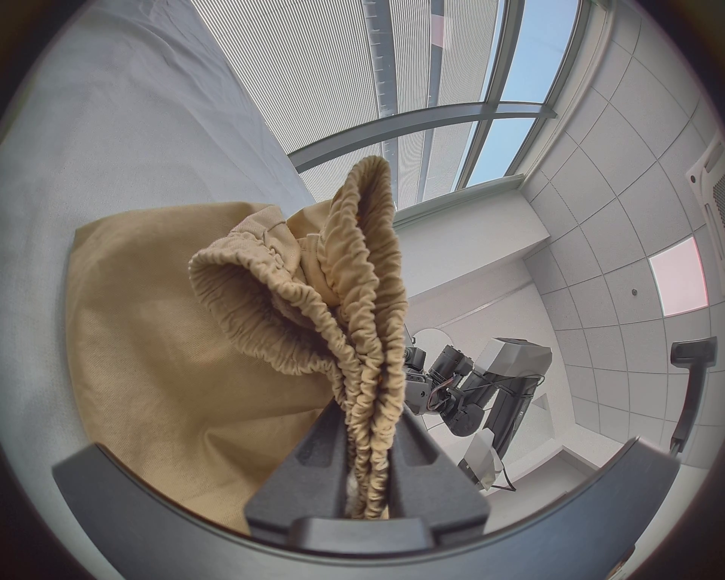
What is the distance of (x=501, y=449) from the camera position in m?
0.27

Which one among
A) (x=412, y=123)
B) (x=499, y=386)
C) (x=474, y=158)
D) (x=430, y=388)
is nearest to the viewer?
(x=430, y=388)

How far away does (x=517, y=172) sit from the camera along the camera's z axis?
196.3cm

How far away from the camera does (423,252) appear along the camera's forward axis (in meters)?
2.04

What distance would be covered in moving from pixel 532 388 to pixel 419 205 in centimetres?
197.2

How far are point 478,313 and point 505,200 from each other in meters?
1.58

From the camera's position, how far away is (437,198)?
1.91 metres

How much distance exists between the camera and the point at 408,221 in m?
2.05

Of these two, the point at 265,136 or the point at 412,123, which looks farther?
the point at 412,123

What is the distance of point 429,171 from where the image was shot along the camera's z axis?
1.69m

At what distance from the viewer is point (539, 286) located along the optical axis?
2434 millimetres

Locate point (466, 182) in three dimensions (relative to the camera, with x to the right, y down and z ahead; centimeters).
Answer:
(123.7, -128.3, 198.8)

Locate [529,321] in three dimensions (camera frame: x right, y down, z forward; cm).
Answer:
(256.4, 47.7, 241.1)

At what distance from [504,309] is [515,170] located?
1.97 m

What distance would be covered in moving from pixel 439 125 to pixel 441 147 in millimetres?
370

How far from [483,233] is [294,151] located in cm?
206.7

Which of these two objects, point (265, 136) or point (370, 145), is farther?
point (370, 145)

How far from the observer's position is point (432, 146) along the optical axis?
1.39 meters

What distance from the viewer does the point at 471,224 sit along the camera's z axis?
201.7cm

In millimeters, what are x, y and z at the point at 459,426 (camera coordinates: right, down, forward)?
(172, 240, 281)

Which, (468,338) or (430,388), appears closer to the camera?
(430,388)

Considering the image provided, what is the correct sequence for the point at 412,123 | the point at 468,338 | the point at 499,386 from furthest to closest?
1. the point at 468,338
2. the point at 412,123
3. the point at 499,386

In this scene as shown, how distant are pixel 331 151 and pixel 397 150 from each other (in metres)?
0.55
